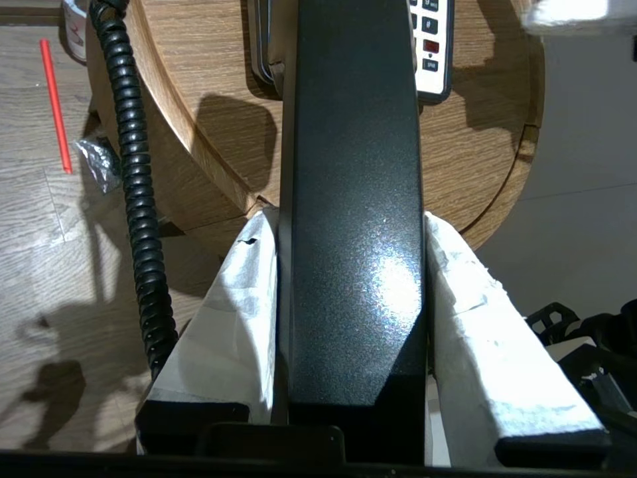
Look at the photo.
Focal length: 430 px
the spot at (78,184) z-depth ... 83.5 cm
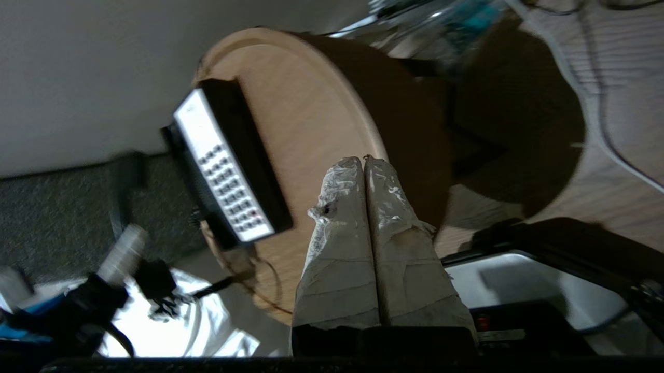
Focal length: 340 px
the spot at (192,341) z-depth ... 77.9 cm
